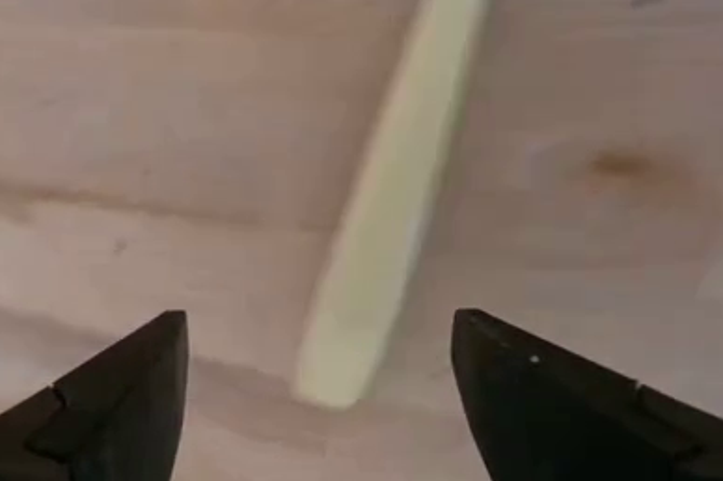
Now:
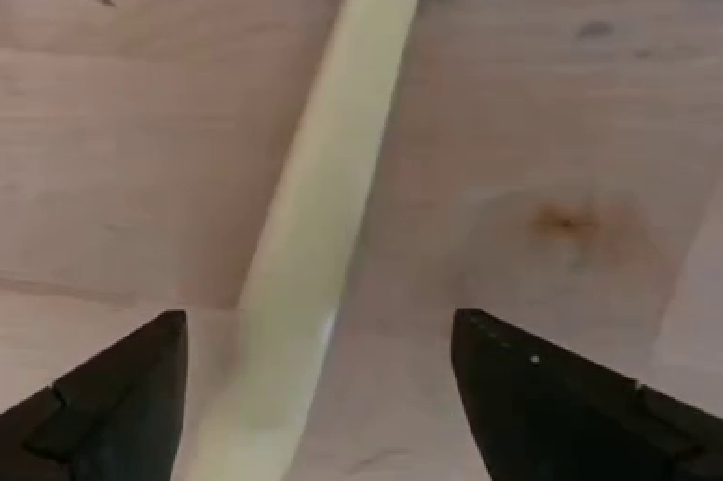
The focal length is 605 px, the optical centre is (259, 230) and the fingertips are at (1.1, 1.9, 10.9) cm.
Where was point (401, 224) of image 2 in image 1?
[480, 166]
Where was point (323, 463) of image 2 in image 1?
[409, 366]
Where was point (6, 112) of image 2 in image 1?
[174, 76]
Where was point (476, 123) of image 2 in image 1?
[543, 81]
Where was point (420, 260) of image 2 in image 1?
[495, 197]
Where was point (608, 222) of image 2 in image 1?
[659, 163]
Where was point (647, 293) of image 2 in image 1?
[696, 227]
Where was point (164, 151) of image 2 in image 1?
[290, 106]
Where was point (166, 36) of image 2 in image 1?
[295, 12]
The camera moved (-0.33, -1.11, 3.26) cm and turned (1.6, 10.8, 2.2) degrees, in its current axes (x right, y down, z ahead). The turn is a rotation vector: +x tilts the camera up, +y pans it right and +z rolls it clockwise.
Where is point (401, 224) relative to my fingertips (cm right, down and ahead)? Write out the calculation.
In image 1: (480, 166)
Lens distortion: small
Without the rotation = (480, 166) rotated by (-1.6, -10.8, -2.2) degrees = (355, 180)
Disparity in x = 355 - 401 = -46 px
Pixels from centre = 355 - 259 = 96 px
Depth = (focal length × move right - pixels from centre × move ahead) / disparity = (605 × (-0.33) - 96 × 3.26) / (-46) = (-199.65 - 312.96) / (-46) = -512.61 / (-46) = 11.1 cm
Right of the camera = (x - centre x) × depth / focal length = (401 - 259) × 11.1 / 605 = 2.6 cm
Down from the camera = (y - centre y) × depth / focal length = (224 - 230) × 11.1 / 605 = -0.1 cm
From the fingertips = (right, down, depth) - fingertips = (2.6, -0.1, 11.1) - (1.1, 1.9, 10.9) = (1.5, -2.0, 0.2) cm
Between the fingers? maybe
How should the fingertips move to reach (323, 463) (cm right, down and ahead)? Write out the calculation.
In image 1: (409, 366)
Lens distortion: small
Without the rotation = (409, 366) rotated by (-1.6, -10.8, -2.2) degrees = (298, 376)
Disparity in y = 376 - 463 = -87 px
Pixels from centre = 376 - 230 = 146 px
Depth = (focal length × move down - pixels from centre × move ahead) / disparity = (605 × (-1.11) - 146 × 3.26) / (-87) = (-671.55 - 475.96) / (-87) = -1147.51 / (-87) = 13.2 cm
Right of the camera = (x - centre x) × depth / focal length = (323 - 259) × 13.2 / 605 = 1.4 cm
Down from the camera = (y - centre y) × depth / focal length = (463 - 230) × 13.2 / 605 = 5.1 cm
From the fingertips = (right, down, depth) - fingertips = (1.4, 5.1, 13.2) - (1.1, 1.9, 10.9) = (0.3, 3.2, 2.3) cm
Between the fingers? no
